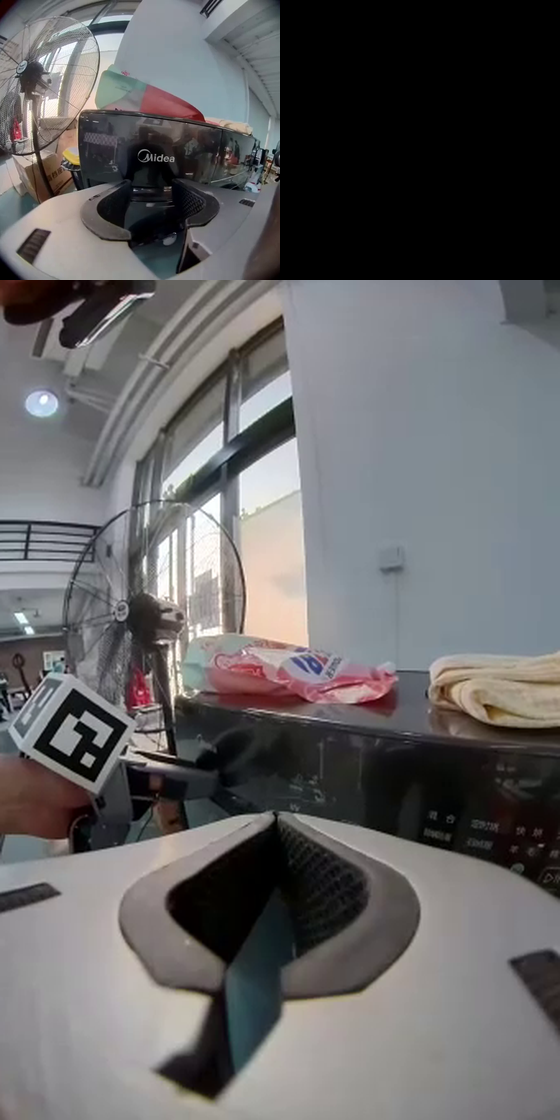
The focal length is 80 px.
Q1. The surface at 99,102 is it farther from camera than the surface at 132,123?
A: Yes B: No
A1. A

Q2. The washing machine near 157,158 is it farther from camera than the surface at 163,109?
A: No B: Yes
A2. A

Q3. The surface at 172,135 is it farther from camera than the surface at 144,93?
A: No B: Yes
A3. A

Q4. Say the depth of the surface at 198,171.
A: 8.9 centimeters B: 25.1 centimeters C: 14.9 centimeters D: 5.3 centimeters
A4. A

